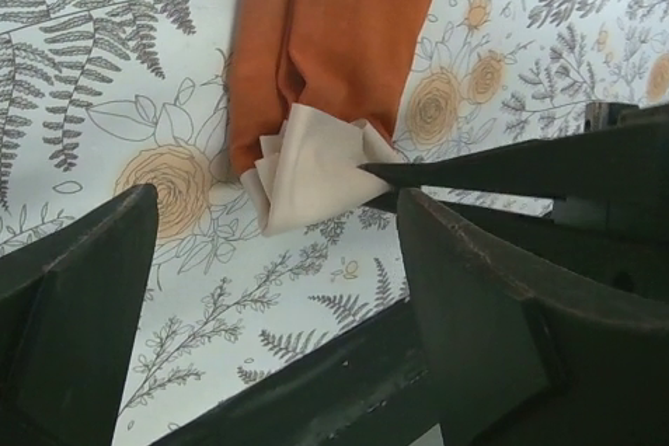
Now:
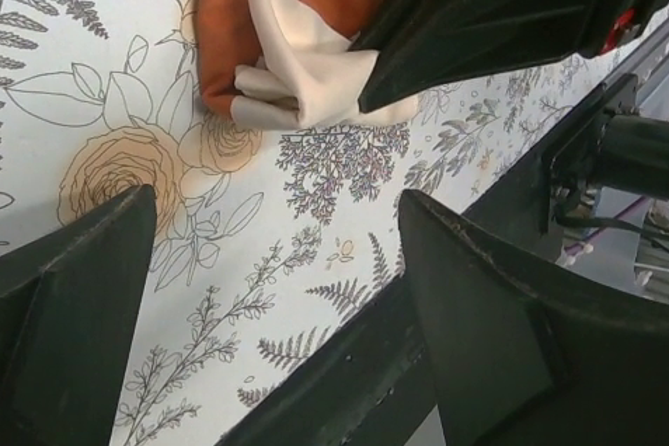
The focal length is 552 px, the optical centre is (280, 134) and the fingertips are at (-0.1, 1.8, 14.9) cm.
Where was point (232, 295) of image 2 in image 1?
[241, 288]
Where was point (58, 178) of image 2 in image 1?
[115, 177]
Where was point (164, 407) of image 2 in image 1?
[174, 366]
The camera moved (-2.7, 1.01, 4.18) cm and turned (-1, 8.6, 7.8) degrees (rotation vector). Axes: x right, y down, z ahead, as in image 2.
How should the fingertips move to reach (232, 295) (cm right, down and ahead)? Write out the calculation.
Match in image 1: (241, 288)
Lens distortion: small
With the camera's turn undone = (241, 288) rotated by (1, -8.6, -7.8) degrees = (178, 290)
Disparity in x = 178 - 232 = -54 px
Pixels from centre = 178 - 280 = -102 px
Depth = (focal length * move right - pixels from centre * move ahead) / disparity = (552 * (-2.7) - (-102) * 4.18) / (-54) = (-1490.4 - (-426.36)) / (-54) = -1064.04 / (-54) = 19.7 cm
Right of the camera = (x - centre x) * depth / focal length = (232 - 280) * 19.7 / 552 = -1.7 cm
Down from the camera = (y - centre y) * depth / focal length = (295 - 134) * 19.7 / 552 = 5.7 cm
From the fingertips = (right, down, depth) - fingertips = (-1.7, 5.7, 19.7) - (-0.1, 1.8, 14.9) = (-1.6, 3.9, 4.8) cm
Is that point where the fingertips would close? no
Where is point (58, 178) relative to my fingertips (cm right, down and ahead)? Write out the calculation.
Match in image 1: (115, 177)
Lens distortion: small
With the camera's turn undone = (115, 177) rotated by (1, -8.6, -7.8) degrees = (28, 199)
Disparity in x = 28 - 58 = -30 px
Pixels from centre = 28 - 280 = -252 px
Depth = (focal length * move right - pixels from centre * move ahead) / disparity = (552 * (-2.7) - (-252) * 4.18) / (-30) = (-1490.4 - (-1053.36)) / (-30) = -437.04 / (-30) = 14.6 cm
Right of the camera = (x - centre x) * depth / focal length = (58 - 280) * 14.6 / 552 = -5.9 cm
Down from the camera = (y - centre y) * depth / focal length = (178 - 134) * 14.6 / 552 = 1.2 cm
From the fingertips = (right, down, depth) - fingertips = (-5.9, 1.2, 14.6) - (-0.1, 1.8, 14.9) = (-5.8, -0.6, -0.3) cm
Is that point where the fingertips would close? no
